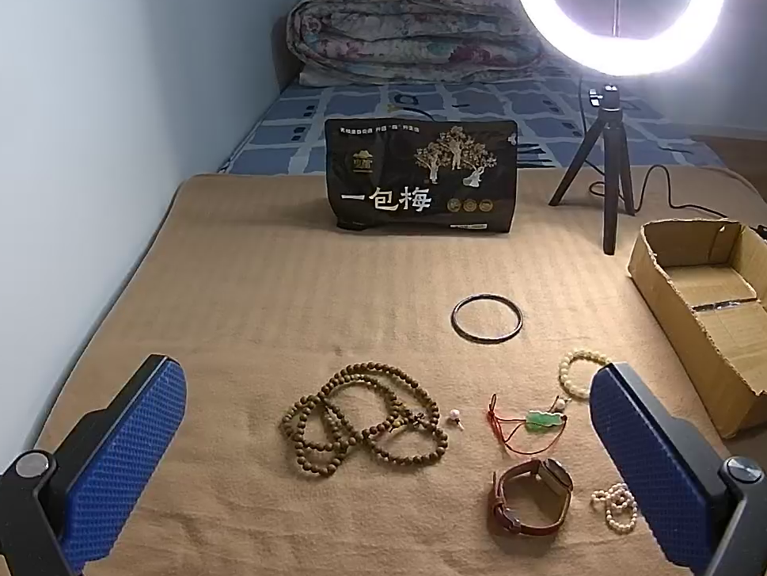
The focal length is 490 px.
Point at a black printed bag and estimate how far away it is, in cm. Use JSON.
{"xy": [422, 176], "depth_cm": 59.9}
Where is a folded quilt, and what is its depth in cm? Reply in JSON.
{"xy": [414, 25], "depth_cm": 123.5}
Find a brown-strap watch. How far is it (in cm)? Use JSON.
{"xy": [530, 497], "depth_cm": 30.4}
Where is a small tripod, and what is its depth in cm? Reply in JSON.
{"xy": [608, 168], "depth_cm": 56.7}
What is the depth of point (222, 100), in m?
0.897
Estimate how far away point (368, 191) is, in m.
0.612
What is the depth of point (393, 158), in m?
0.596
